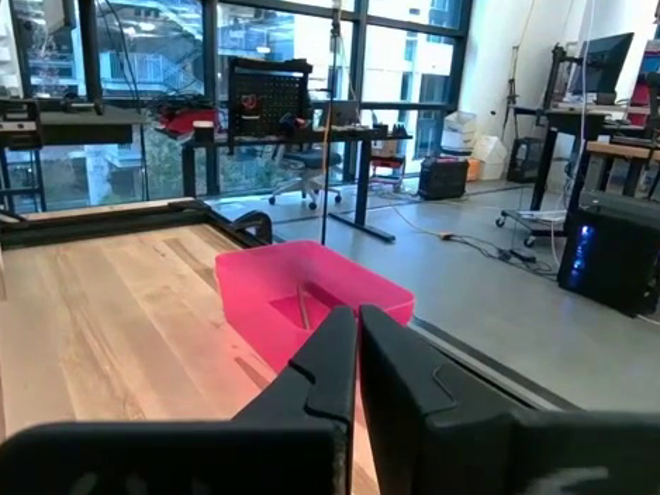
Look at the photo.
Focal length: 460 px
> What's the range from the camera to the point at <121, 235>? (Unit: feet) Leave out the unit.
2.3
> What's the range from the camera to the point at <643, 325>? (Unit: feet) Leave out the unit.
8.0
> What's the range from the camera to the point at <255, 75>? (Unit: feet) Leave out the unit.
7.7
